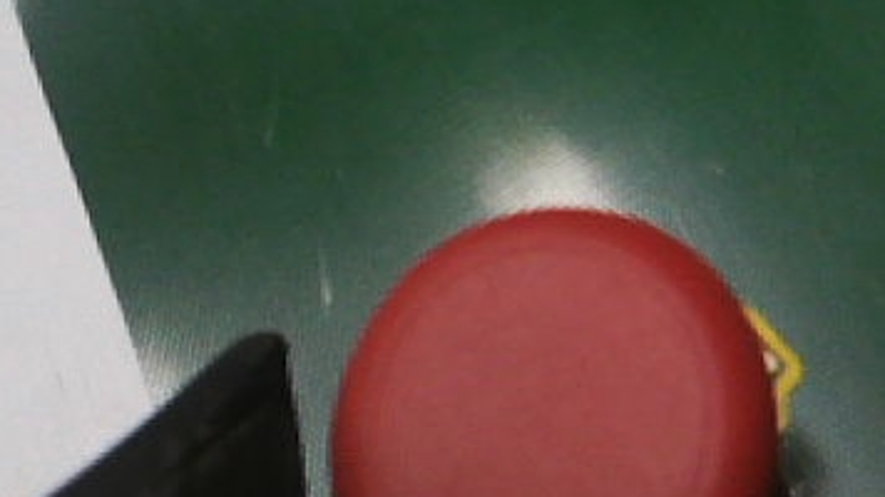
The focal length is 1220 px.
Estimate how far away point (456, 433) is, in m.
0.103
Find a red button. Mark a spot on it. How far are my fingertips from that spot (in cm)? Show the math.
Where the fingertips would meet: pixel (640, 416), depth ≈ 11.7 cm
Red button: pixel (553, 446), depth ≈ 10.1 cm
Ahead = object depth - fingertip depth = 10.1 - 11.7 = -1.6 cm
Right of the fingertips ≈ -0.8 cm
Down from the fingertips ≈ -0.2 cm
Total distance = sqrt(ahead^2 + right^2 + down^2) = sqrt((-1.6)^2 + (-0.8)^2 + (-0.2)^2) = 1.8 cm
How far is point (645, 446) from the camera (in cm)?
10.0
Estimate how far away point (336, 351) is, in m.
0.184
